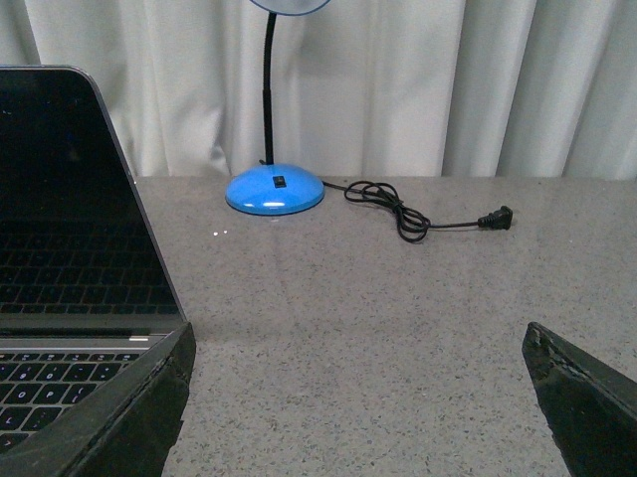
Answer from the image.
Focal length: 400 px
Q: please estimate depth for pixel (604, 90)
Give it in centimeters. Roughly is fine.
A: approx. 61 centimetres
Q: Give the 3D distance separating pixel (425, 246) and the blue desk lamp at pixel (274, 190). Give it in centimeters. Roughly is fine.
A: approx. 21 centimetres
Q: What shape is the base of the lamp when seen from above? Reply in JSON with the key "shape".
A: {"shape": "round"}
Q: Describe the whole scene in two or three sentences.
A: A speckled grey tabletop stretches back to a white curtain. A lamp with a blue base and a black stem stands near the back, its black cord bundled to the right and ending in an unconnected plug. An open laptop is partly visible on the left, and two dark gripper fingers reach in from the lower corners.
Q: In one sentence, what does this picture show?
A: A blue desk lamp with a coiled black power cord stands on a speckled grey surface, with part of an open laptop at the left and dark gripper fingers at the lower corners.
